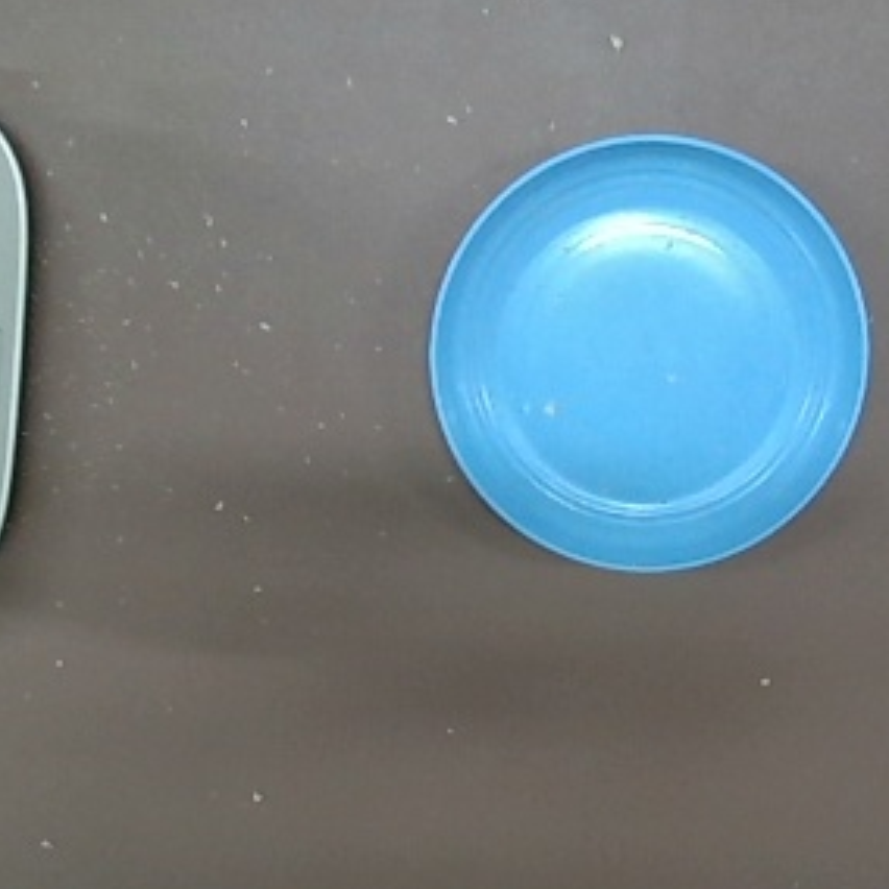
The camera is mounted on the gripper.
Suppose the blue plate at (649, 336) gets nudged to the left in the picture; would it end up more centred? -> Yes.
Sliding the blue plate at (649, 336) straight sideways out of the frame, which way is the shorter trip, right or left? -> Right.
